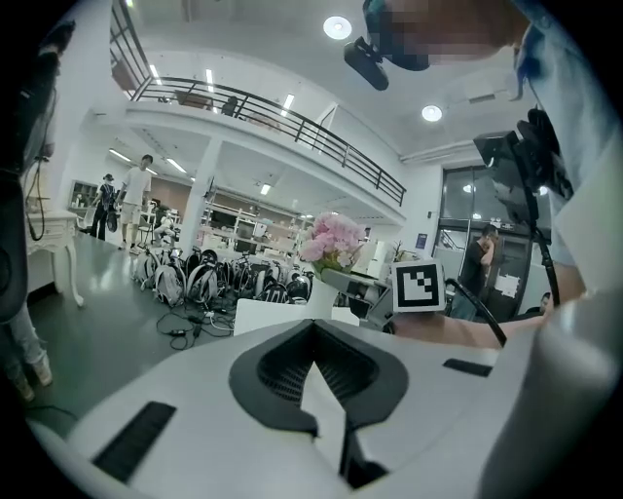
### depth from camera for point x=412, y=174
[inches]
158.0 inches

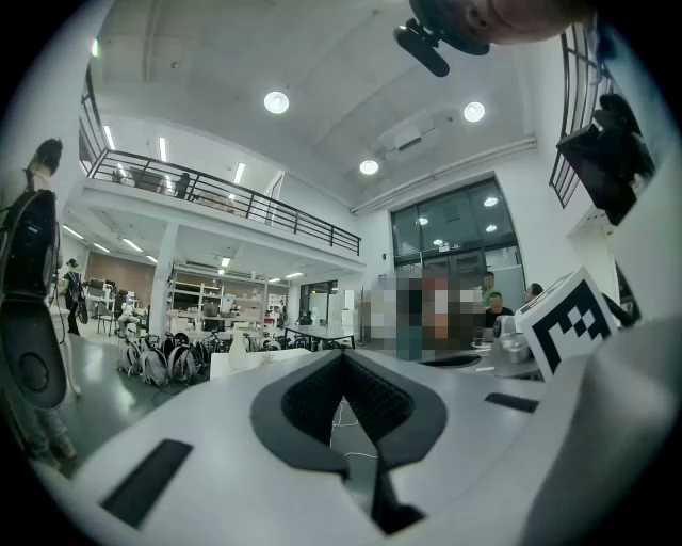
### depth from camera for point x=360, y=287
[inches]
197.3 inches

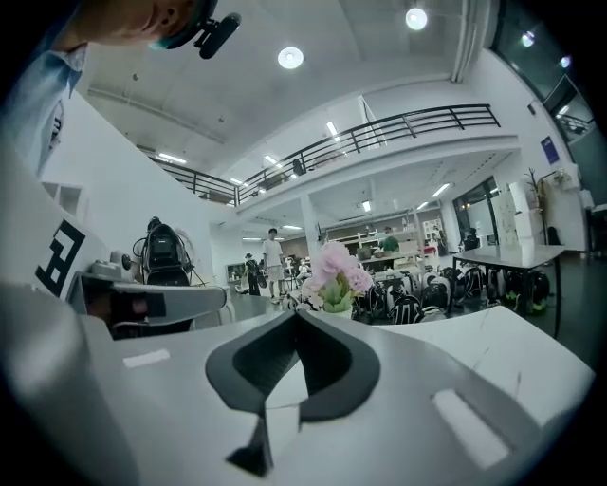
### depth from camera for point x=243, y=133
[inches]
156.6 inches

